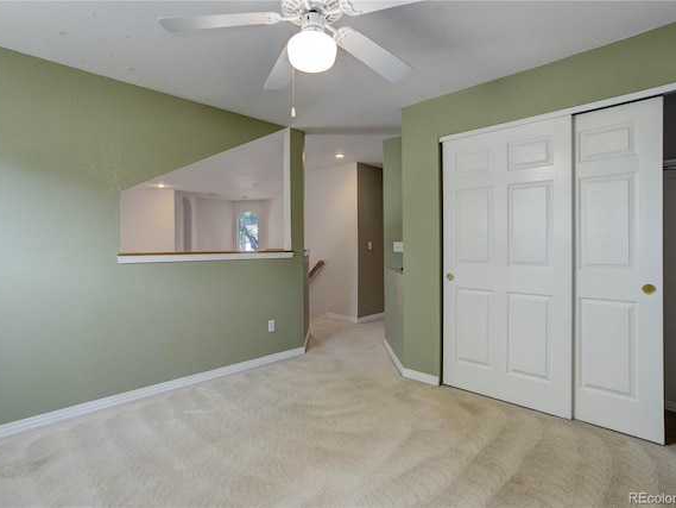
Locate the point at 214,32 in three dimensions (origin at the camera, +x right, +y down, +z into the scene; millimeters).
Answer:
(-664, -1182, 1906)

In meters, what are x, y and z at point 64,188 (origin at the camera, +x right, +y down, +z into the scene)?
(-1.77, -0.42, 2.26)

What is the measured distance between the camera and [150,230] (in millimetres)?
6639

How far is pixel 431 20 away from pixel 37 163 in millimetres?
2441

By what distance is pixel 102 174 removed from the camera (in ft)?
7.93

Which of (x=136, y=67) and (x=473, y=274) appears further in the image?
(x=473, y=274)

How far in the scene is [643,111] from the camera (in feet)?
6.83

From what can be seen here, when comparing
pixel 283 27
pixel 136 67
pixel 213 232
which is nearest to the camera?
pixel 283 27

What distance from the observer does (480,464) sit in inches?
71.7

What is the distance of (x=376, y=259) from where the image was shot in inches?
216

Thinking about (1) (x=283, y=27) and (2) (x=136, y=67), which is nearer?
(1) (x=283, y=27)

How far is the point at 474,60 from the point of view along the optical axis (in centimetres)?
229

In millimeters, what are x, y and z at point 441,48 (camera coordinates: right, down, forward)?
(605, -1208, 2142)

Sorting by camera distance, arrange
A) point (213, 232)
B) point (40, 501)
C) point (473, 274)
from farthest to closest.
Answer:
1. point (213, 232)
2. point (473, 274)
3. point (40, 501)

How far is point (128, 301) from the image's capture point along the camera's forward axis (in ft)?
8.27

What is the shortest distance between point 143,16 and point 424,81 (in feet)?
5.85

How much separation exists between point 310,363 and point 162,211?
16.1 ft

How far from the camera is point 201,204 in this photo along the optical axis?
847 cm

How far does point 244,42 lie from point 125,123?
3.72 ft

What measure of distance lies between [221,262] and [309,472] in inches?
73.0

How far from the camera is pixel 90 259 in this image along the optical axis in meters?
2.37

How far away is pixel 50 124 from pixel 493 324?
3.24 meters

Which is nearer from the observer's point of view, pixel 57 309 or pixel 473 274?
pixel 57 309
